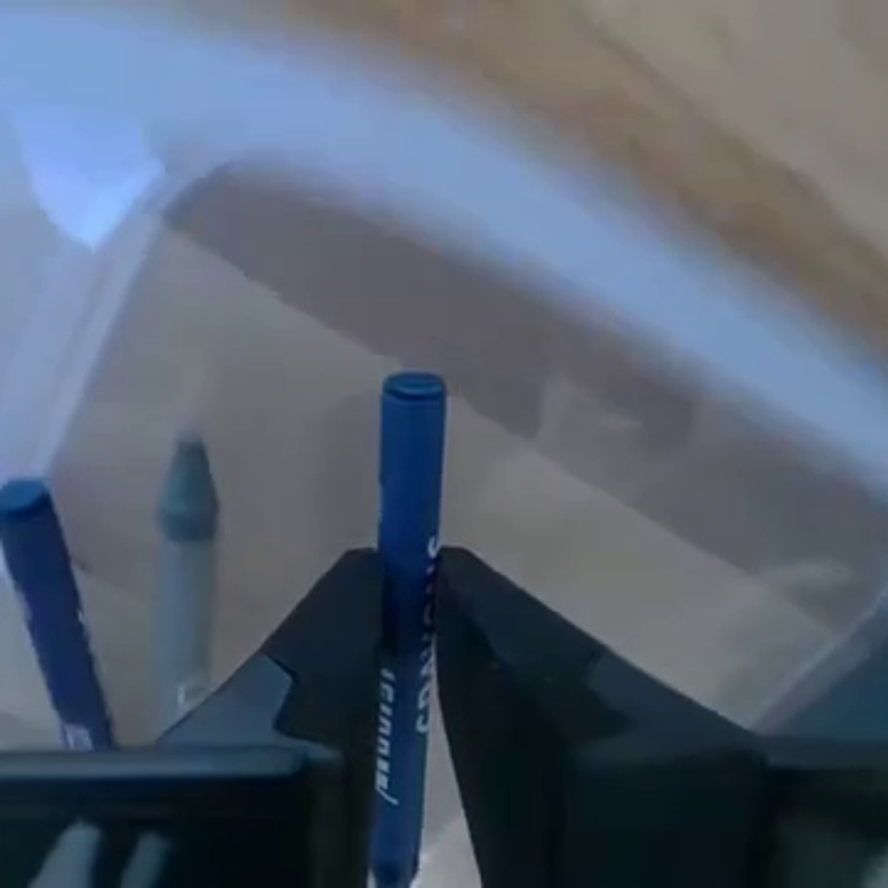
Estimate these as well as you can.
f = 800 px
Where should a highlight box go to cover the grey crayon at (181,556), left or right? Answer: left
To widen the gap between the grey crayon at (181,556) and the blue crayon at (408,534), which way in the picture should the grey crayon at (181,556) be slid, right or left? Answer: left
